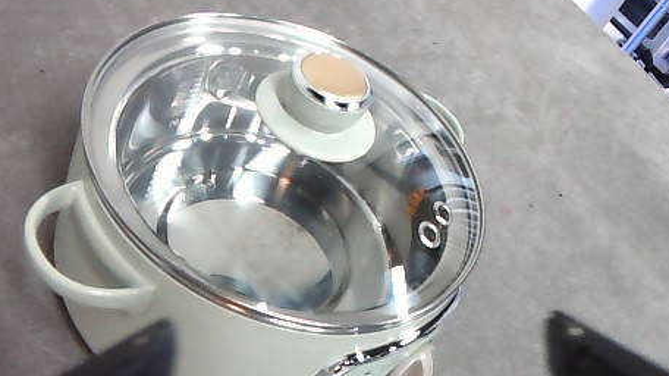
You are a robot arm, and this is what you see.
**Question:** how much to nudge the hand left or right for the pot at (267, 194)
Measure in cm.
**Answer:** left: 7.1 cm

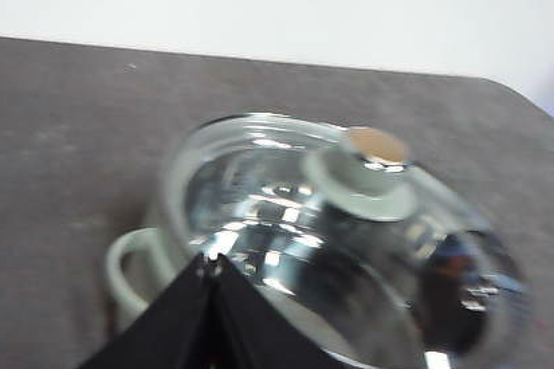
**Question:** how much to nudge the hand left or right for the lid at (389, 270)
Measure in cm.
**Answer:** right: 13.9 cm

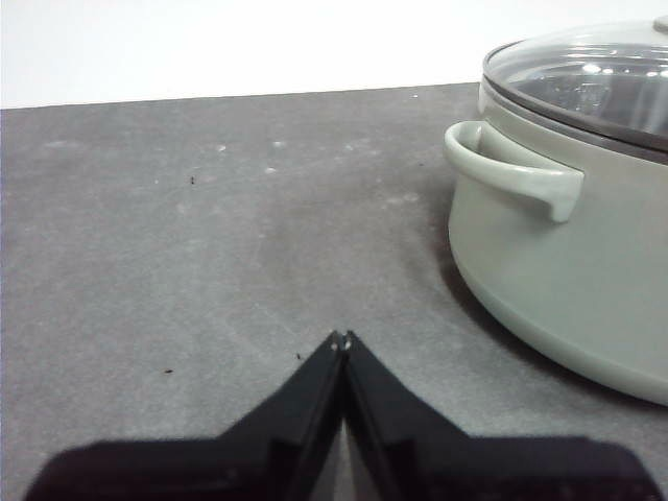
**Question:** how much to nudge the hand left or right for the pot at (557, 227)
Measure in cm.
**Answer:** right: 9.8 cm

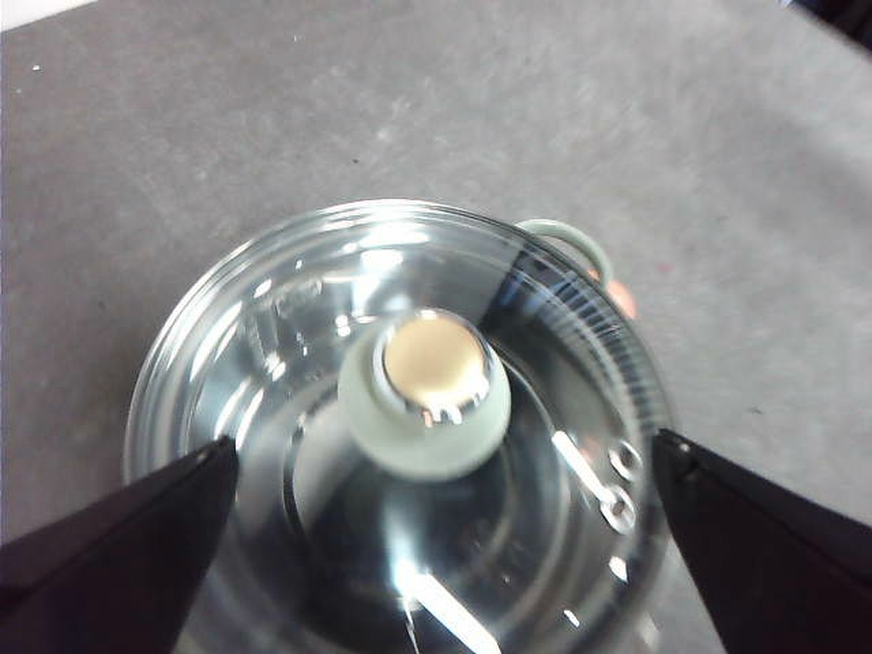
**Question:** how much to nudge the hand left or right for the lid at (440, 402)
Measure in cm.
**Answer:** left: 0.2 cm

